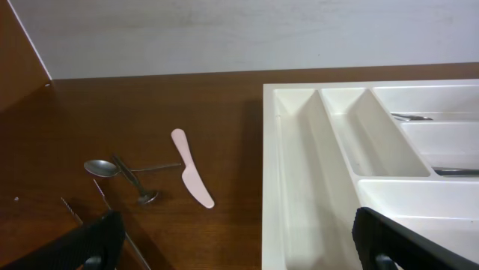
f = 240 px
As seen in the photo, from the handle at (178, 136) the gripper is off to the right.
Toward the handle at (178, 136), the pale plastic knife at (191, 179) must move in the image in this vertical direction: up.
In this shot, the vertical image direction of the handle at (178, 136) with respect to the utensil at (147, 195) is up.
